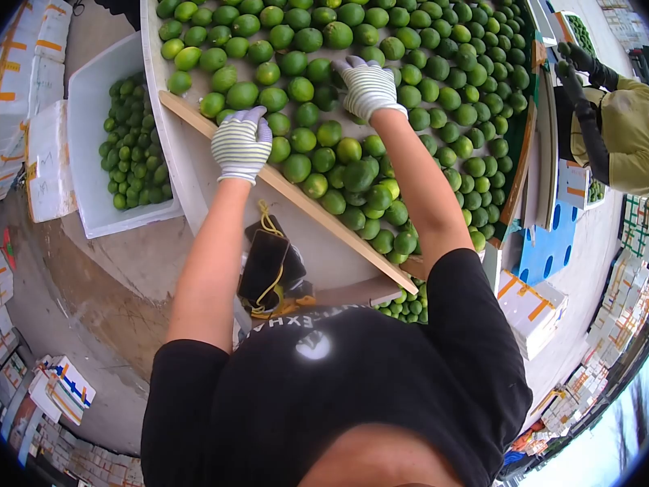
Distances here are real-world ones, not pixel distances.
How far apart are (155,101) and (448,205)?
0.51 m

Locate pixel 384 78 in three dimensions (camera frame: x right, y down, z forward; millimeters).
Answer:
(97, -266, 333)

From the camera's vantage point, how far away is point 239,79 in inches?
15.10

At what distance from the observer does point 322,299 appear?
78.0 centimetres

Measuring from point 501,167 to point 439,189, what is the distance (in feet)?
1.31

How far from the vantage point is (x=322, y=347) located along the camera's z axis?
22.8 cm

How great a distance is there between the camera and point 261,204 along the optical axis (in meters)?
0.50

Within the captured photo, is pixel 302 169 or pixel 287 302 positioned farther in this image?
pixel 287 302

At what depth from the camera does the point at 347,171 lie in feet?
1.49

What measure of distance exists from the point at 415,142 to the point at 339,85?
0.688 ft

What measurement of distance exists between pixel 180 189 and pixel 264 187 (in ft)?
0.60

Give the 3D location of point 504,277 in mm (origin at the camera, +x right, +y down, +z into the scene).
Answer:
(1350, 268, 1509)

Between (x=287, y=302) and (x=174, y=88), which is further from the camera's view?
(x=287, y=302)

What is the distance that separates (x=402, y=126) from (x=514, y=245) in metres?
1.75

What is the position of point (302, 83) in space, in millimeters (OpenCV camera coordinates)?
(-41, -287, 382)

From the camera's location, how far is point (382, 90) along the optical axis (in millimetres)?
326

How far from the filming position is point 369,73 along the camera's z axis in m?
0.33

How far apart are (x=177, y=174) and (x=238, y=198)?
0.15 m

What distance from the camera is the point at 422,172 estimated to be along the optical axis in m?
0.31

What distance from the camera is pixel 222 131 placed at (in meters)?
0.34
